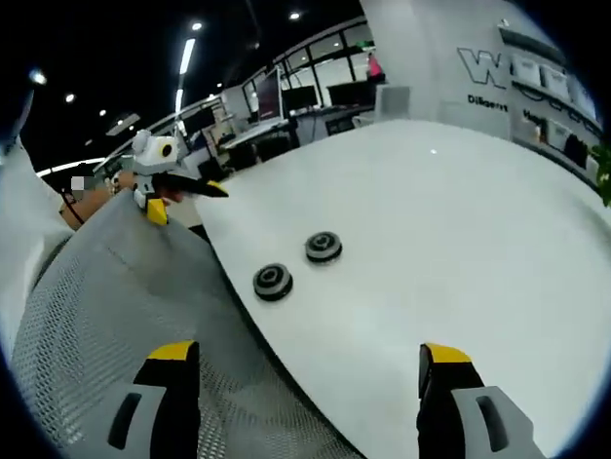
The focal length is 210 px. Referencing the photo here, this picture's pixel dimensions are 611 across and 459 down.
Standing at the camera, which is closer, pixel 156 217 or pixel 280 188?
pixel 156 217

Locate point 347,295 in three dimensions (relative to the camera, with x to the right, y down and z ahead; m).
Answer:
(0.041, 0.065, 0.191)

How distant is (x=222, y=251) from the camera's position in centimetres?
30.1

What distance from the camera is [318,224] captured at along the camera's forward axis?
0.298 metres

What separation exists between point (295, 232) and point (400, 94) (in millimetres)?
1694

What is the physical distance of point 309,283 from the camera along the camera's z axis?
0.216 m

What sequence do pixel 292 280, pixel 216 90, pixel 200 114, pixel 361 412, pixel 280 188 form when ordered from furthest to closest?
pixel 216 90
pixel 200 114
pixel 280 188
pixel 292 280
pixel 361 412

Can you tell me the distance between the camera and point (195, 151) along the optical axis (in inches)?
125.34

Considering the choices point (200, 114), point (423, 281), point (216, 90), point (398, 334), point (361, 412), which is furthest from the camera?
point (216, 90)

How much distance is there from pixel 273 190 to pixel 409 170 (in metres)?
0.299

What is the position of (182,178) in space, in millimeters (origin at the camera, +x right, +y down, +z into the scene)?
(-208, -89, 299)

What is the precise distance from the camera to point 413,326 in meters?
0.146

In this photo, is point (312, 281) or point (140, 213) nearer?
point (312, 281)

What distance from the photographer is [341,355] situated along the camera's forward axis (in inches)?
5.70

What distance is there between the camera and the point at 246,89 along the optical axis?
13.466 ft

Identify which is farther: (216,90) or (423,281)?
(216,90)

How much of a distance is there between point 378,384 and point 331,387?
1.43 inches

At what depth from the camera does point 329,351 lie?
0.150 meters

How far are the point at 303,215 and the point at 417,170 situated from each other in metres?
0.269

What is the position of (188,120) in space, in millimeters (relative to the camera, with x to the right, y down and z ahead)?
(-1955, -1866, 2707)

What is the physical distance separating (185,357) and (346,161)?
1.660ft

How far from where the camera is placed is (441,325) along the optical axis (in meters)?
0.136

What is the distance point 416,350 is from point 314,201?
28.3cm
